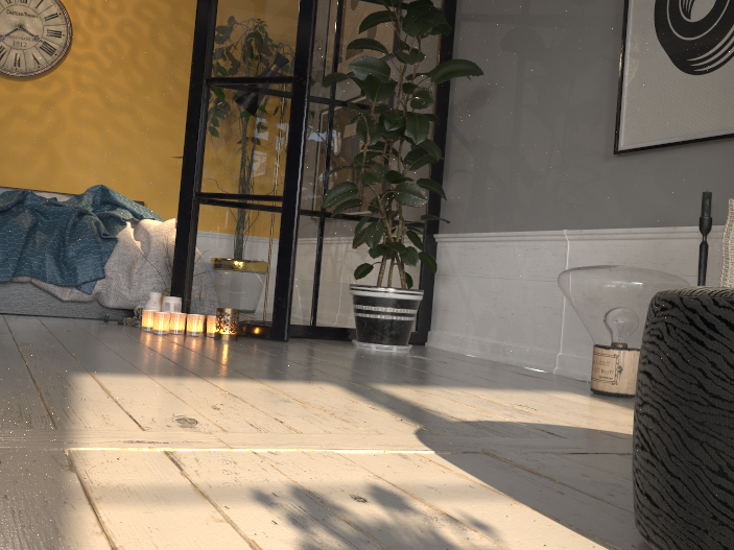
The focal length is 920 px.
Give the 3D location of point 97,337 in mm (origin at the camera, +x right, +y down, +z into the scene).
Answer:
(-1081, 251, 3691)

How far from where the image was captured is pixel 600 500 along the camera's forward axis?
4.89 feet

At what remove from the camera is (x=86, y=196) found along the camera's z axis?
5.16m

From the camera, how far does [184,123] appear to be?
7067 millimetres

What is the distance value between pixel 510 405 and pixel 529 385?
25.3 inches

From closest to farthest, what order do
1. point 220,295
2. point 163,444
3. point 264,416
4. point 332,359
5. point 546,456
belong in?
point 163,444, point 546,456, point 264,416, point 332,359, point 220,295

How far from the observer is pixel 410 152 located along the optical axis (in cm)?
454

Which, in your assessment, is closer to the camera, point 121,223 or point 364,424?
point 364,424

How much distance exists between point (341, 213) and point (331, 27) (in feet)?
3.14

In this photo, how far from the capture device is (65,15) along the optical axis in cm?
665

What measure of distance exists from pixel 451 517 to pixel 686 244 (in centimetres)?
225

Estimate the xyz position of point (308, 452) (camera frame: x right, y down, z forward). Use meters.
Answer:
(-0.10, 0.32, 1.66)

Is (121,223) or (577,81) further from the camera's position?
(121,223)

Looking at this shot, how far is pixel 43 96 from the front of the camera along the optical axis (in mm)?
6648

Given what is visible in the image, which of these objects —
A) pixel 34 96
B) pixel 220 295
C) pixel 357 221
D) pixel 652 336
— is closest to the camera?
pixel 652 336

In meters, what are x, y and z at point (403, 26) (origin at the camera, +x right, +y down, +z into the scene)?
(0.17, -1.16, 4.29)

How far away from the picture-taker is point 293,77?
4214mm

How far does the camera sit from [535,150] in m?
4.17

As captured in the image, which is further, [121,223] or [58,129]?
[58,129]

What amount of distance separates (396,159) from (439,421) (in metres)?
2.43

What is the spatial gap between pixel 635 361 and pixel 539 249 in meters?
1.07

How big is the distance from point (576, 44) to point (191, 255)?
2004 millimetres

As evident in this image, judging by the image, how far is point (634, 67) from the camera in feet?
11.6
